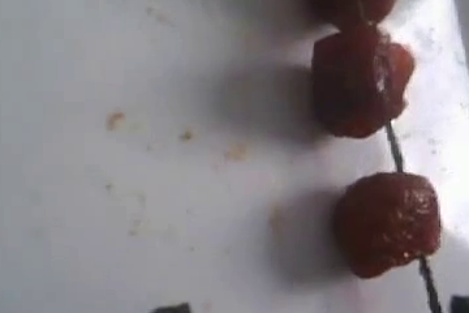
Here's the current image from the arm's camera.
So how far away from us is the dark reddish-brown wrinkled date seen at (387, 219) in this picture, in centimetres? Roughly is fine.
Roughly 15 centimetres from the viewpoint.
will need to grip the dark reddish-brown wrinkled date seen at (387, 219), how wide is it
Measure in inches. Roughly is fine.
Probably around 1 inch.
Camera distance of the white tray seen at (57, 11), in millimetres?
Maybe 129 millimetres.
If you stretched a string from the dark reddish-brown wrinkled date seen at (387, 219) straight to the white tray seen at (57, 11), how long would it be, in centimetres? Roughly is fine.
The distance is about 8 centimetres.
